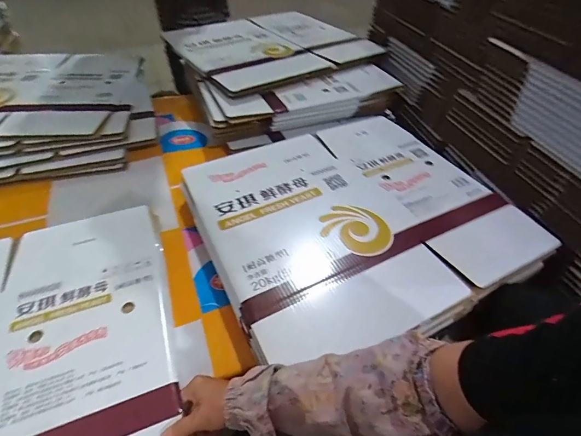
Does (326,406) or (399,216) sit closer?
(326,406)

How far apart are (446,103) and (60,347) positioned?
1016mm

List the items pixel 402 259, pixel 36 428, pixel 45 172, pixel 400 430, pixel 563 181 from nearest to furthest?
pixel 400 430 → pixel 36 428 → pixel 402 259 → pixel 563 181 → pixel 45 172

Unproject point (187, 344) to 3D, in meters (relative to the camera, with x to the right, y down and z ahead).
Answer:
(-0.171, 0.210, 0.535)

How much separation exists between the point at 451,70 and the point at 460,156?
0.243 m

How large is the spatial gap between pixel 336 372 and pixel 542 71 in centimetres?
68.4

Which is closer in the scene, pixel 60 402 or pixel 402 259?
pixel 60 402

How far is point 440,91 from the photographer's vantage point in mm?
945

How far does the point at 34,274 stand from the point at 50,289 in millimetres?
51

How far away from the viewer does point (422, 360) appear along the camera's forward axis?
324mm

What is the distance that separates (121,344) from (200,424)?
0.589 feet

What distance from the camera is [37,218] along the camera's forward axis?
0.736m

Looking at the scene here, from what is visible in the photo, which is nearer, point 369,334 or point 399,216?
point 369,334

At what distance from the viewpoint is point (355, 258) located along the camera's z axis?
1.898ft

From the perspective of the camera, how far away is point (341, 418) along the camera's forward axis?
1.100 feet

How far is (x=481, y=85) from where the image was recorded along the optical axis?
2.640 ft

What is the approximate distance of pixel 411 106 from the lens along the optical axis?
1.057 metres

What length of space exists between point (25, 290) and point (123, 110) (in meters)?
0.573

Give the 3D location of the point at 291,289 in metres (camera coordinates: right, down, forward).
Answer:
(0.001, 0.117, 0.527)

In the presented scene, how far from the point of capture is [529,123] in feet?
2.239

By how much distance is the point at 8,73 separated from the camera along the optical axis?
1058 millimetres

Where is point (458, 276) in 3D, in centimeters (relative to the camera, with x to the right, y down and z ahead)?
(28.6, 9.9, 54.7)

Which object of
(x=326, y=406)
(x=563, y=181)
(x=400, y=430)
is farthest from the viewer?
(x=563, y=181)
